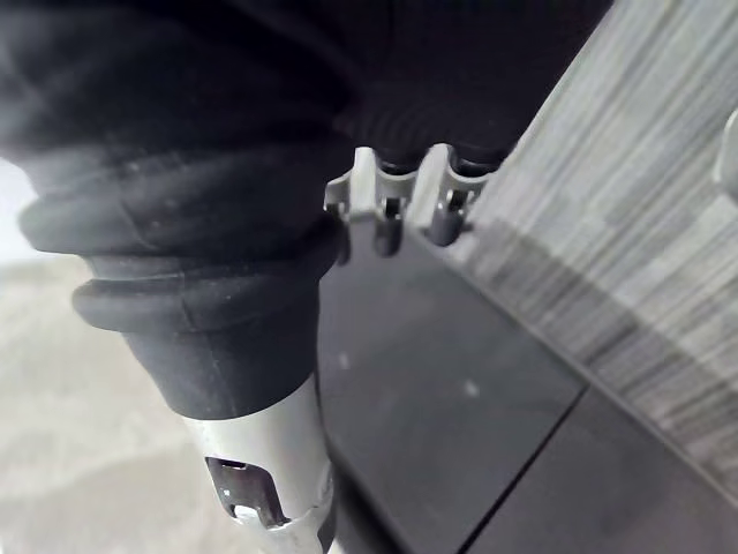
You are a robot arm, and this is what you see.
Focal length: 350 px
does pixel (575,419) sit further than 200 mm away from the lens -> yes
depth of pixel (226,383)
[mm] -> 62 mm
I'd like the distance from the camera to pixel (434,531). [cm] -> 29 cm
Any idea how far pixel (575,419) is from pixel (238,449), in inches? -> 20 in
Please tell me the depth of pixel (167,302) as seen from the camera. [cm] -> 5 cm
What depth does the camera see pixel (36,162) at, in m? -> 0.04 m
